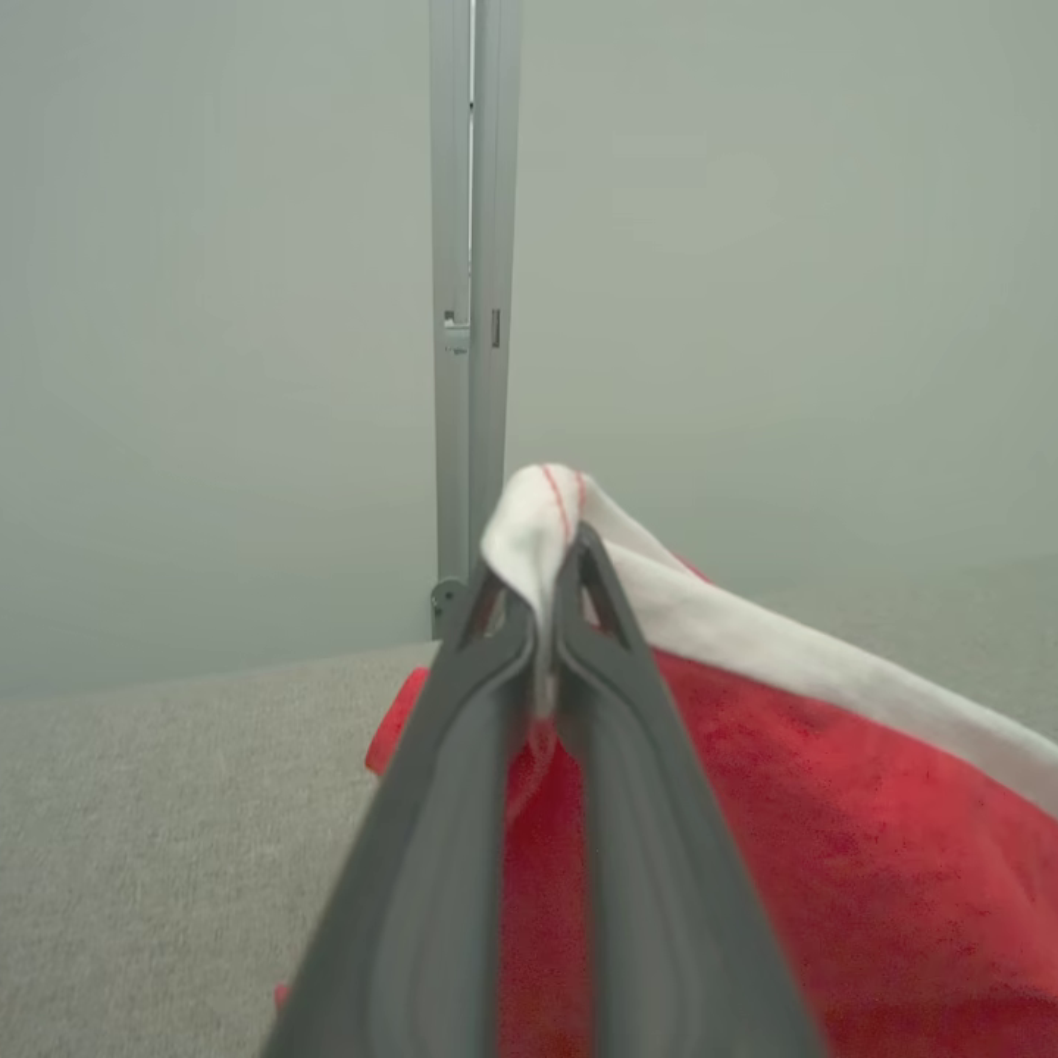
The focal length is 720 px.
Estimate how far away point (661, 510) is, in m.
0.773
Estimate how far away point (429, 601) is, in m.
0.722
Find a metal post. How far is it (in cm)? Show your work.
Position in the image: (454, 294)
Edges: (434, 317), (515, 317)
Size in pixels = 515 − 434 = 81 px
Actual size ≈ 7.3 cm
Depth = focal length × actual size / size in pixels = 720 × 7.3 / 81 = 64.9 cm
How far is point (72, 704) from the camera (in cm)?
34.8
